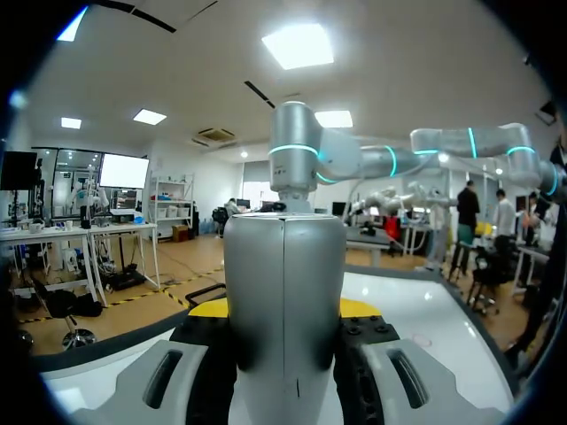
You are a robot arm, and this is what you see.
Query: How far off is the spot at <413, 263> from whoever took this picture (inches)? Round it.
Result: 123 in
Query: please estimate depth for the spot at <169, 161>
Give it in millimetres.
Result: 4064 mm
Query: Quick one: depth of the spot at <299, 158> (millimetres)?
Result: 325 mm
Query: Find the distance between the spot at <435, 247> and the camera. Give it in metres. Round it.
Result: 1.67 m
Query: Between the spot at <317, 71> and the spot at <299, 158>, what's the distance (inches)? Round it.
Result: 87 in
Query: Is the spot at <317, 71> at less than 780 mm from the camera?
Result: nope
